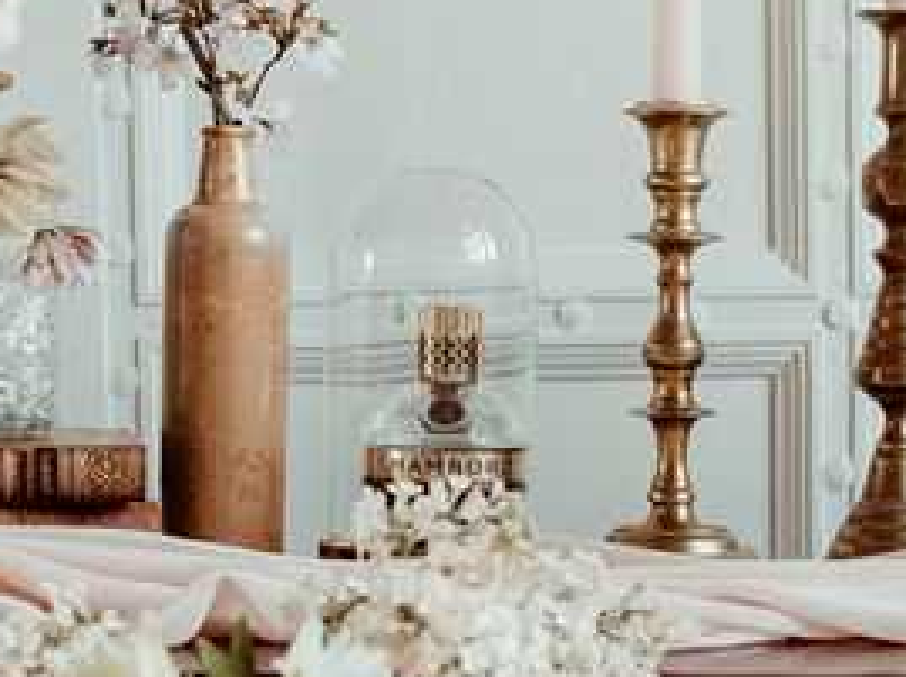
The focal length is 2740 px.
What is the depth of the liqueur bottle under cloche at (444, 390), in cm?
152.2
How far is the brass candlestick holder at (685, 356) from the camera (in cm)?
152.5
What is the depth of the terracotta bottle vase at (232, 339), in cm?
148.2
